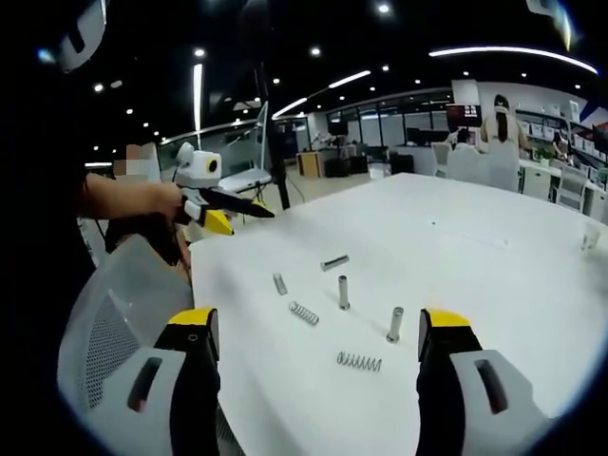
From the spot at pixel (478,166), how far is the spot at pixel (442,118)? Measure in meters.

They're about 4.055 m apart.

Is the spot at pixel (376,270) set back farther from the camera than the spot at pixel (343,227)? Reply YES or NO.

NO

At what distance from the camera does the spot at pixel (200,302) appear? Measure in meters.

Around 0.324 m.

